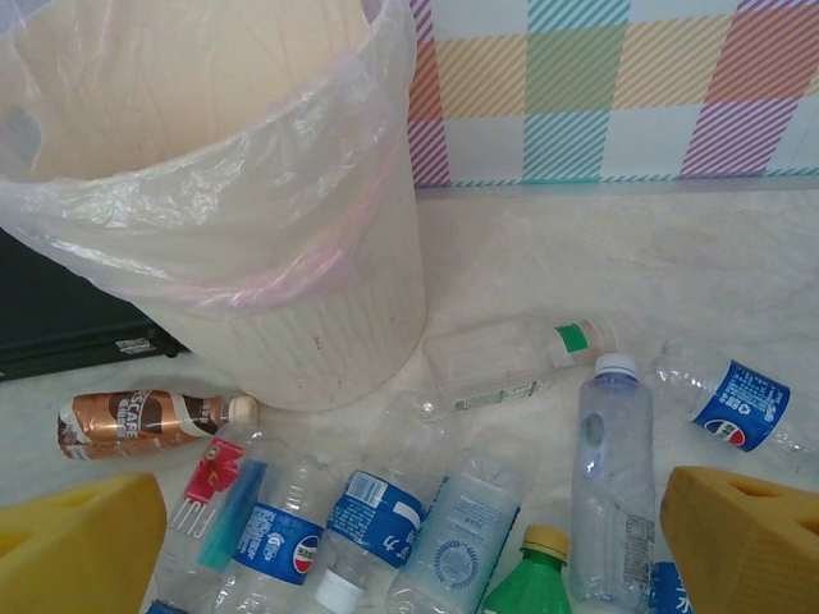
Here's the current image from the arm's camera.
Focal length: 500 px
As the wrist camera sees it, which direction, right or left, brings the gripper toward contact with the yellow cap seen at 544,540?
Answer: Right.
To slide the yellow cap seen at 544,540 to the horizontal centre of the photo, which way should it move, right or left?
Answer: Left.
